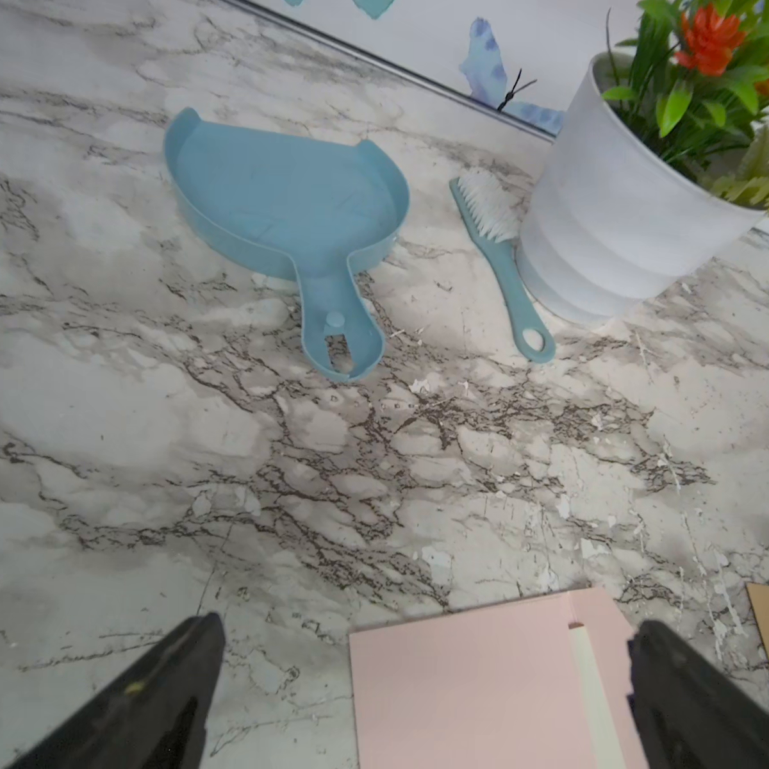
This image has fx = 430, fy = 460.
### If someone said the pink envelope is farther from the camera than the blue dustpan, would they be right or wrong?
wrong

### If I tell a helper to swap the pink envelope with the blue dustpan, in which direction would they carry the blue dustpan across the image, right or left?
right

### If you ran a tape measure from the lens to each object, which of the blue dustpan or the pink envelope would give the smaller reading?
the pink envelope

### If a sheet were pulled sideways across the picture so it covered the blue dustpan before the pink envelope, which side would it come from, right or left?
left

